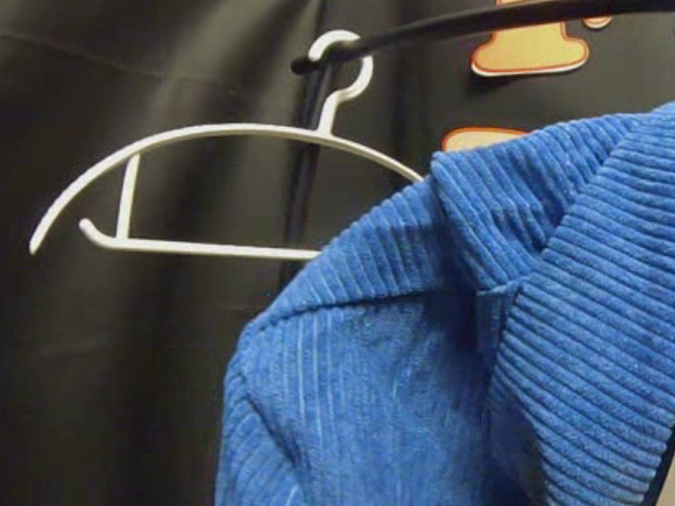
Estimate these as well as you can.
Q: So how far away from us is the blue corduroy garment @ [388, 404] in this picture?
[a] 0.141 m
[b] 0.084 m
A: a
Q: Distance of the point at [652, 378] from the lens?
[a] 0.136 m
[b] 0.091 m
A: b
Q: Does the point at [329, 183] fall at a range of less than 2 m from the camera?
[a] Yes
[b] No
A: a
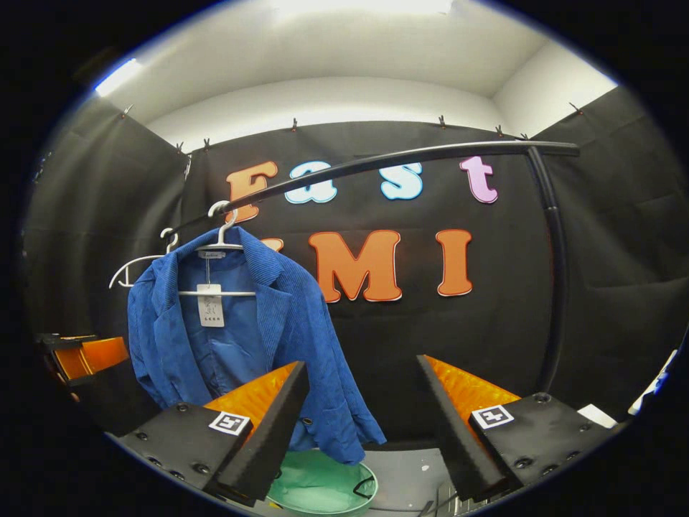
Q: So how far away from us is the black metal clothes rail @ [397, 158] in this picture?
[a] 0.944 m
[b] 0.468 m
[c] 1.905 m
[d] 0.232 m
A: d
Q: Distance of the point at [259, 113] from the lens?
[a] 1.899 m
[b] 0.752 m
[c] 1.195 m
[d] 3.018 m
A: c
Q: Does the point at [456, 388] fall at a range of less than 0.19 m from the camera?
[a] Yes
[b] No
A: a
